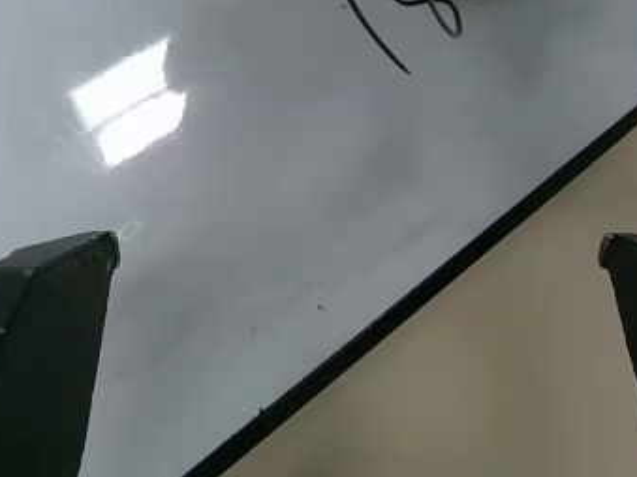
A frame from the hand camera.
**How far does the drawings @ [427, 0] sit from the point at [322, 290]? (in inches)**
3.4 in

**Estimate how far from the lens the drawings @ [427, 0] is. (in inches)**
7.9 in

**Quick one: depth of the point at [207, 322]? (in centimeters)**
16.5 cm

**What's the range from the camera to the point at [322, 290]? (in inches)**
7.0 in

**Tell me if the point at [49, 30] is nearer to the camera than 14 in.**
yes

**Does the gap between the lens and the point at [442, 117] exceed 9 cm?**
yes

